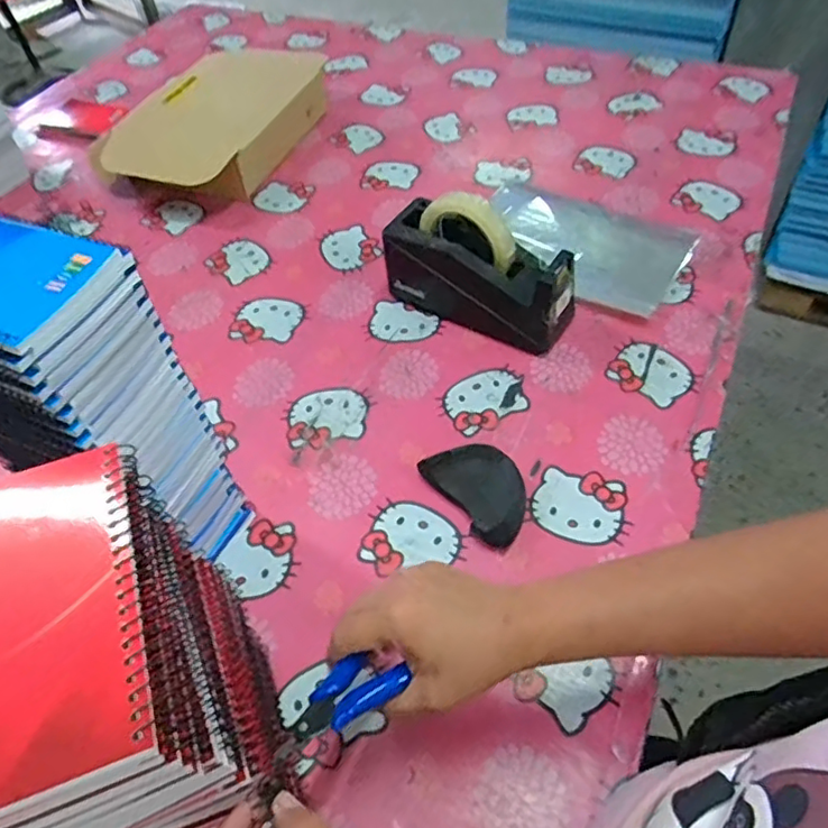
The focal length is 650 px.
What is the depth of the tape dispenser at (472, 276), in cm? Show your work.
Endpoints: (382, 231), (575, 306)
Physical span ≈ 22.1 cm
Apparent span = √((575 - 382)² + (306 - 231)²) = 207 px
Depth = focal length · physical span / apparent span = 650 · 22.1 / 207 = 69.4 cm
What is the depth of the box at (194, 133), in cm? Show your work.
Endpoints: (95, 164), (325, 59)
Physical span ≈ 37.3 cm
Apparent span = √((325 - 95)² + (164 - 59)²) = 253 px
Depth = focal length · physical span / apparent span = 650 · 37.3 / 253 = 95.8 cm
